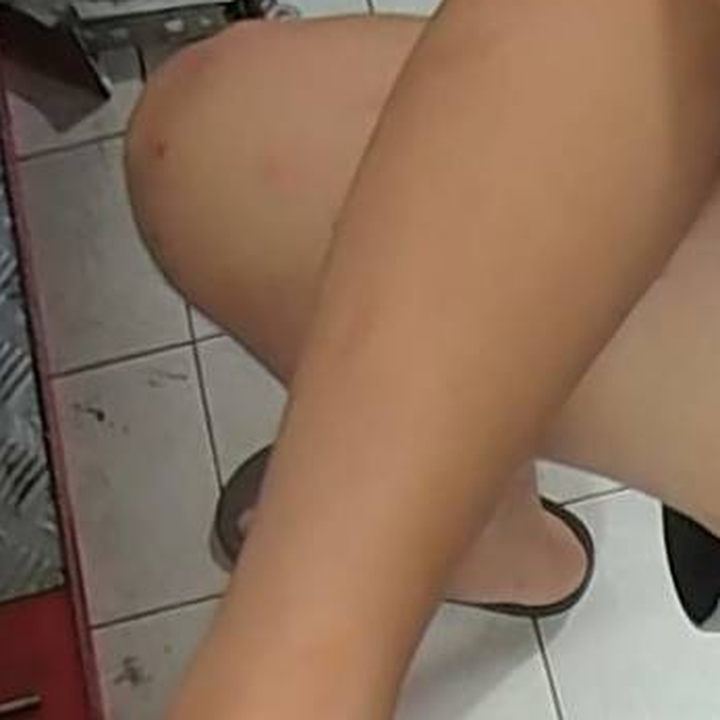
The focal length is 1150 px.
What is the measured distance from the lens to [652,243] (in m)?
0.28

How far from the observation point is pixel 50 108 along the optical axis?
3.259ft

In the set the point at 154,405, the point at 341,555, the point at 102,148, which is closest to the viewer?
the point at 341,555

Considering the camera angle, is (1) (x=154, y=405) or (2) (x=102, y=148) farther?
(2) (x=102, y=148)

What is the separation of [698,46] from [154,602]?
0.65m

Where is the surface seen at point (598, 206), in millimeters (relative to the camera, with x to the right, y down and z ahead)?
(55, -35, 264)

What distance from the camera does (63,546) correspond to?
675 millimetres

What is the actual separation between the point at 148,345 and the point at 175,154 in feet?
1.87

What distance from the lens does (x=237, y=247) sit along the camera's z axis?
0.35 metres

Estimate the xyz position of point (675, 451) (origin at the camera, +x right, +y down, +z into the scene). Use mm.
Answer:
(101, 29, 360)

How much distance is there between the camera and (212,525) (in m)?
0.85

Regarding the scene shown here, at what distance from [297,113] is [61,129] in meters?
0.71

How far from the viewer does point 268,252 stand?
343 mm

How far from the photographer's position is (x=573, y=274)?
266mm

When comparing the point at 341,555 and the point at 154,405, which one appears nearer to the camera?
the point at 341,555

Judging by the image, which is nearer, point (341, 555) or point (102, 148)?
point (341, 555)

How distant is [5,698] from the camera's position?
0.63 metres

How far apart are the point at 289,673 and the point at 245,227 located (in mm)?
155

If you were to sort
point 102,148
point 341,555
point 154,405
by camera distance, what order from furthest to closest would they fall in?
1. point 102,148
2. point 154,405
3. point 341,555

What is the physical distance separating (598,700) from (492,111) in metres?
0.59

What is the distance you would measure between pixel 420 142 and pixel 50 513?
1.524 ft

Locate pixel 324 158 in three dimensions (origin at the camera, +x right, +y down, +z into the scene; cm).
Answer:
(-0.9, -5.5, 32.7)

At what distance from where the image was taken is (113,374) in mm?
899
